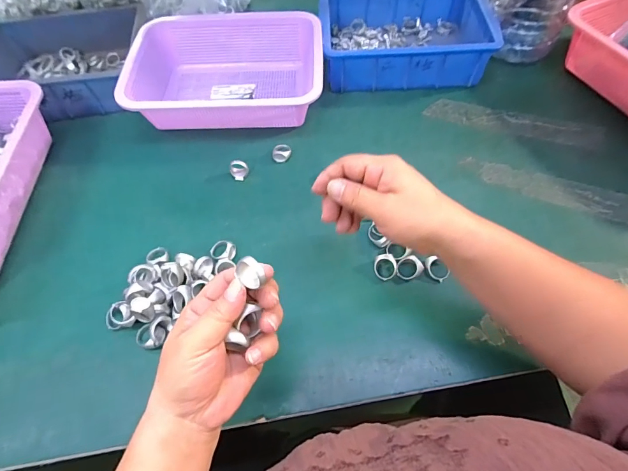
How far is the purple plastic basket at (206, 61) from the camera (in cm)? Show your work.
Edge pixels: (117, 78), (323, 74)
Real span ≈ 29.9 cm
Span in the image = √((323 − 117)² + (78 − 74)²) = 206 px
Focal length ≈ 360 px
Depth = focal length × real span / span in the image = 360 × 29.9 / 206 = 52.3 cm
